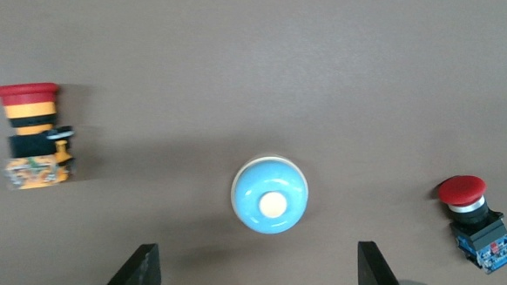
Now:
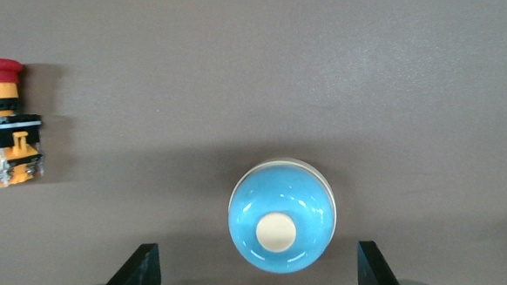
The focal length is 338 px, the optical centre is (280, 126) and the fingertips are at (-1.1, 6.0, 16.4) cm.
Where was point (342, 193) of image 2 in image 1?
[310, 176]
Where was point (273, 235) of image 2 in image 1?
[272, 207]
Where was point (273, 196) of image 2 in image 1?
[268, 181]
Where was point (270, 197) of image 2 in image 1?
[266, 182]
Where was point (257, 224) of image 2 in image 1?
[259, 200]
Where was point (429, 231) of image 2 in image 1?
[367, 199]
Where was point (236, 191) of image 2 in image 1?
[238, 179]
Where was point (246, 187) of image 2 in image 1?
[246, 177]
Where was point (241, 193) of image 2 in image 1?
[243, 181]
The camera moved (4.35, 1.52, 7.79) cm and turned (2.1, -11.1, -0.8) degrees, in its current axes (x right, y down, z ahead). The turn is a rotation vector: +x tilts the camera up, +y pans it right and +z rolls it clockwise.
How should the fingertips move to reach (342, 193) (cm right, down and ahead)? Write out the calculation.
Same point in image 1: (310, 176)
Lens distortion: small
With the camera's turn undone = (310, 176) rotated by (-2.1, 11.1, 0.8) degrees = (378, 192)
Shift in x = 378 - 342 = 36 px
Pixels from centre = 378 - 280 = 98 px
Depth = (focal length × move right - pixels from centre × move ahead) / shift = (338 × 4.35 - 98 × 7.79) / 36 = (1470.3 - 763.42) / 36 = 706.88 / 36 = 19.6 cm
Right of the camera = (x - centre x) × depth / focal length = (342 - 280) × 19.6 / 338 = 3.6 cm
Down from the camera = (y - centre y) × depth / focal length = (193 - 126) × 19.6 / 338 = 3.9 cm
From the fingertips = (right, down, depth) - fingertips = (3.6, 3.9, 19.6) - (-1.1, 6.0, 16.4) = (4.7, -2.1, 3.2) cm
Between the fingers? no
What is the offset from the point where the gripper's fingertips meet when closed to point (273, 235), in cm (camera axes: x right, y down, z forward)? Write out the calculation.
Same point in image 1: (272, 207)
Lens distortion: small
With the camera's turn undone = (272, 207) rotated by (-2.1, 11.1, 0.8) degrees = (337, 222)
Shift in x = 337 - 273 = 64 px
Pixels from centre = 337 - 280 = 57 px
Depth = (focal length × move right - pixels from centre × move ahead) / shift = (338 × 4.35 - 57 × 7.79) / 64 = (1470.3 - 444.03) / 64 = 1026.27 / 64 = 16.0 cm
Right of the camera = (x - centre x) × depth / focal length = (273 - 280) × 16.0 / 338 = -0.3 cm
Down from the camera = (y - centre y) × depth / focal length = (235 - 126) × 16.0 / 338 = 5.2 cm
From the fingertips = (right, down, depth) - fingertips = (-0.3, 5.2, 16.0) - (-1.1, 6.0, 16.4) = (0.8, -0.8, -0.4) cm
Between the fingers? yes
